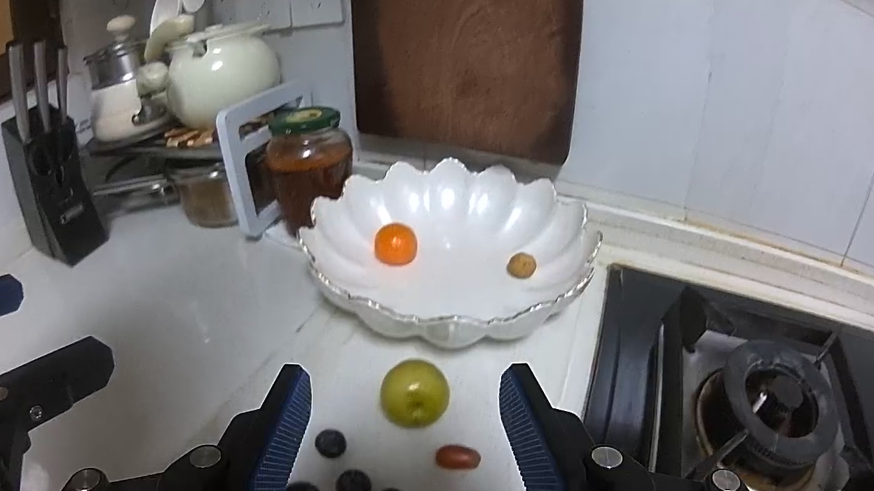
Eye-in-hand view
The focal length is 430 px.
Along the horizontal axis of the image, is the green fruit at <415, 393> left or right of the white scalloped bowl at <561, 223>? left
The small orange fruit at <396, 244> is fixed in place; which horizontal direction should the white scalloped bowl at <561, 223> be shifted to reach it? left
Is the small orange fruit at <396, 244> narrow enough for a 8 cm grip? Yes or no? yes
